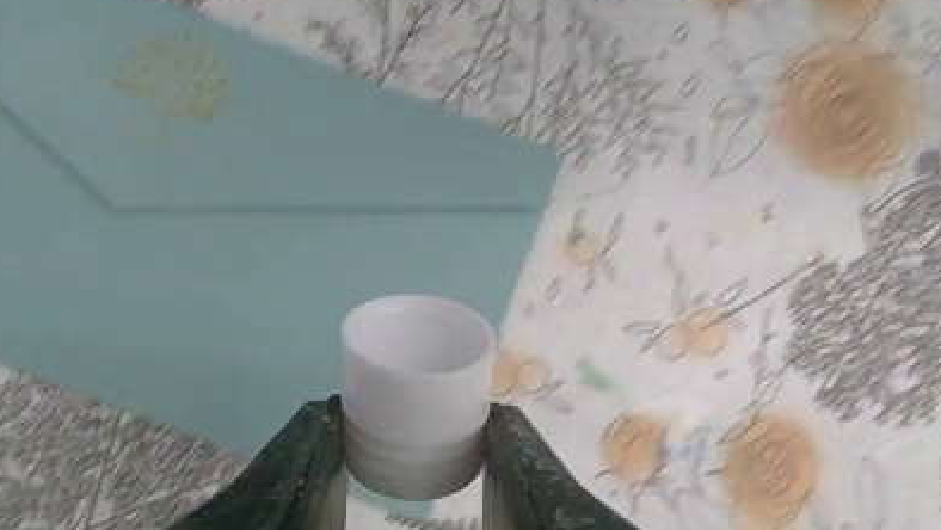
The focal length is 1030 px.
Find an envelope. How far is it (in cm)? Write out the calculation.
Location: (39, 168)
Endpoints: (48, 381), (190, 14)
Size in pixels = sqrt((190 - 48)^2 + (381 - 14)^2) = 394 px
Actual size ≈ 10.9 cm
Depth = focal length * actual size / size in pixels = 1030 * 10.9 / 394 = 28.5 cm
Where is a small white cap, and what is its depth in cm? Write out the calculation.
Location: (419, 337)
Endpoints: (419, 297), (419, 500)
Size in pixels = 500 - 297 = 203 px
Actual size ≈ 2.7 cm
Depth = focal length * actual size / size in pixels = 1030 * 2.7 / 203 = 13.7 cm
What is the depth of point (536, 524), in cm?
9.6
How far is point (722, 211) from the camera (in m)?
0.29
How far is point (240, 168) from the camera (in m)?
0.29
